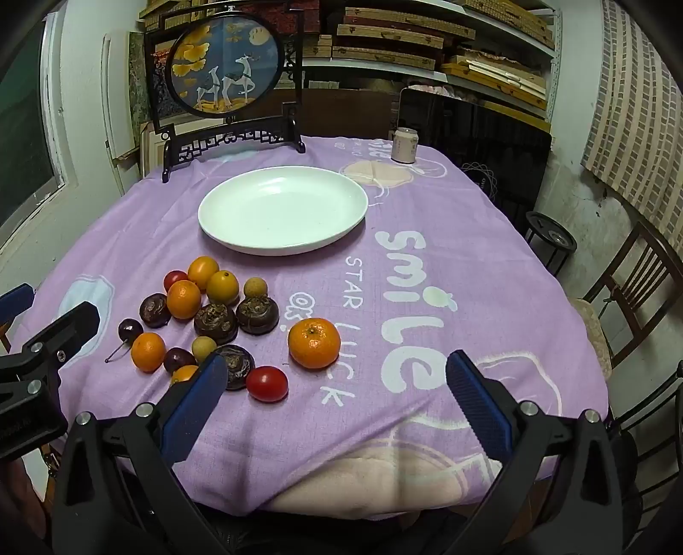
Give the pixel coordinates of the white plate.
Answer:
[221, 230]

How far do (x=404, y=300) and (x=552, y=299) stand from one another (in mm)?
230

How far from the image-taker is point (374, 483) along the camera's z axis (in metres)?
0.14

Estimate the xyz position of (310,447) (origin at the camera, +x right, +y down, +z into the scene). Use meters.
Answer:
(-0.020, 0.124, 0.165)

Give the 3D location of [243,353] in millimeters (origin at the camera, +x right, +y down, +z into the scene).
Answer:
(-80, 63, 206)

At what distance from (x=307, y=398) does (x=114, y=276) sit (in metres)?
0.32

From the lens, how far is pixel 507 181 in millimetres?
1224

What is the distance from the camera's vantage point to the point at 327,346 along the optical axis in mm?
208

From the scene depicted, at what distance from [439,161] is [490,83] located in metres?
0.92

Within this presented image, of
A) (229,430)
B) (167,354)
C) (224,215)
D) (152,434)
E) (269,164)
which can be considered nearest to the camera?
(152,434)

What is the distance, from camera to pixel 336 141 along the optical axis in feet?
2.42

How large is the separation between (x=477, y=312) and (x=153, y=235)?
1.586ft

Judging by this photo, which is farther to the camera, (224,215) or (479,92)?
(479,92)

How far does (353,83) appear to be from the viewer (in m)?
1.11

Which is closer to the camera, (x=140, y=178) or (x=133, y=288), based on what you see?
(x=133, y=288)

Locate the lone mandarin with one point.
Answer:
[314, 343]

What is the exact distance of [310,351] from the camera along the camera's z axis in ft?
0.67

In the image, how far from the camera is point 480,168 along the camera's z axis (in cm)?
120.6

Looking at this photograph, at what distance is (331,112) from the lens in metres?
1.14
